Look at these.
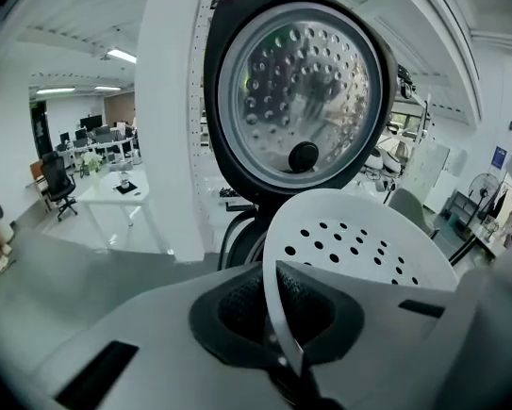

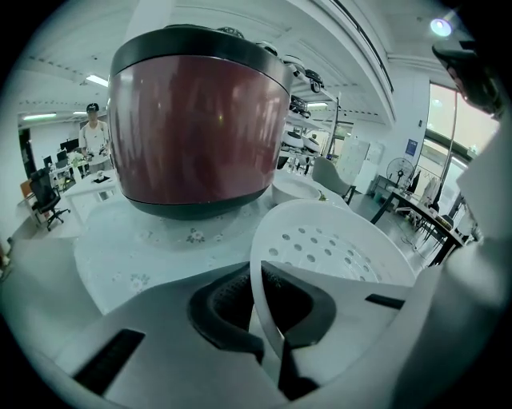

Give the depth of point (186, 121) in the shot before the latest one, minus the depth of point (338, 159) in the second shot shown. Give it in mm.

-3256 millimetres

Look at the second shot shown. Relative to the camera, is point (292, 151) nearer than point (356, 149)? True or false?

True

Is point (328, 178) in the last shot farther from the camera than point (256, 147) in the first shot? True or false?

True

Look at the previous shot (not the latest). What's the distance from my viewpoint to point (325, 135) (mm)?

169 millimetres

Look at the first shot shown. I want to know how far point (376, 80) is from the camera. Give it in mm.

113 millimetres

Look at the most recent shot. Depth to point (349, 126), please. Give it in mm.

3616 millimetres

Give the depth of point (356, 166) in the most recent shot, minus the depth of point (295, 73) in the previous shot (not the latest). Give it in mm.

3220 millimetres

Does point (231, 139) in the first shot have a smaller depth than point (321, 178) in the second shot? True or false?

True

